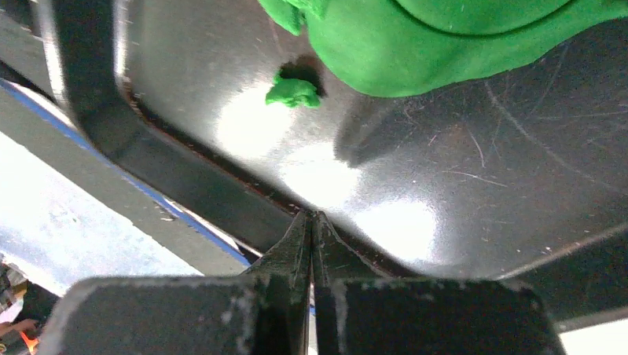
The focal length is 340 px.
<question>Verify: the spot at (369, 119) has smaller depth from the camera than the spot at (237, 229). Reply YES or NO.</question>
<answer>YES.</answer>
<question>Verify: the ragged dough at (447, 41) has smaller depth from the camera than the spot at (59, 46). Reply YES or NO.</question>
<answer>YES.</answer>
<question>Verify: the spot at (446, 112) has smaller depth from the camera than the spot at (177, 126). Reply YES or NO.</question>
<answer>YES.</answer>
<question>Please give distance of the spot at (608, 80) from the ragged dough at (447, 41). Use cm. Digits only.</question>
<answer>4.7</answer>
